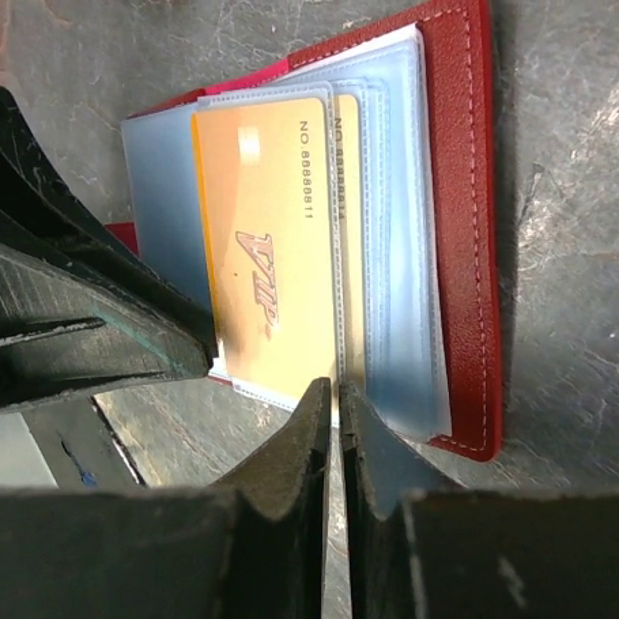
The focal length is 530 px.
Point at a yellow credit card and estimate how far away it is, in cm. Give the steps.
Position in the image: (260, 153)
Opposite edges: (256, 105), (288, 397)
Span in the image = √((288 − 256)² + (397 − 105)²) = 294 px
Actual span ≈ 8.5 cm
Depth = focal length × actual span ÷ span in the image = 530 × 8.5 ÷ 294 = 15.3 cm
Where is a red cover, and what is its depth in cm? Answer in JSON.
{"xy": [455, 26], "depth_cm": 10.8}
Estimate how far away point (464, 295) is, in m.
0.12
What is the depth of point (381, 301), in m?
0.14
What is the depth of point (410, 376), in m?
0.14
